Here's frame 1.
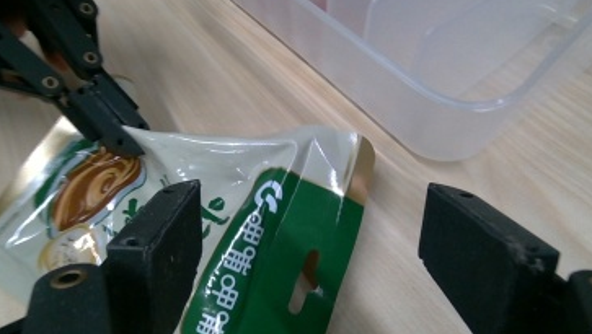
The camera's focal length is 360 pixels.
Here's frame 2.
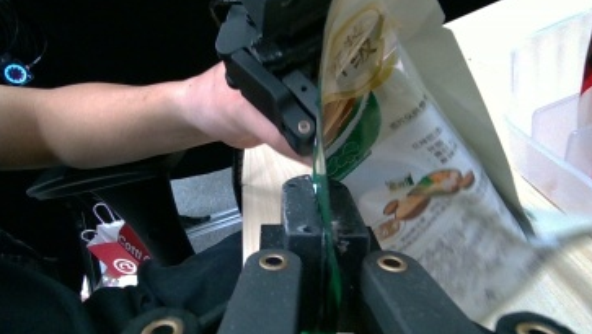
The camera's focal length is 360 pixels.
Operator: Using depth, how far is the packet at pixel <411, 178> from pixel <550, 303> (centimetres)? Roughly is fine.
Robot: I'd say 14 cm.
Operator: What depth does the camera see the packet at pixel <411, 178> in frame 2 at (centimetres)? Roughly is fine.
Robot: I'd estimate 13 cm.
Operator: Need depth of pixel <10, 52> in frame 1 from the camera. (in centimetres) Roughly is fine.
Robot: Estimated at 13 cm.
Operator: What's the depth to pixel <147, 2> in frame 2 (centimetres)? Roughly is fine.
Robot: About 96 cm.
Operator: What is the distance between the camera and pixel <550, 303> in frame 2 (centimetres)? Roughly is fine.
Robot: Somewhere near 20 cm.
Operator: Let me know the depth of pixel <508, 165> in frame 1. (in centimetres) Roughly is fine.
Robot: Close to 17 cm.
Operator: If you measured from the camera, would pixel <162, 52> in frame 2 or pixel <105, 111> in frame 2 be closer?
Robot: Pixel <105, 111> in frame 2 is nearer.
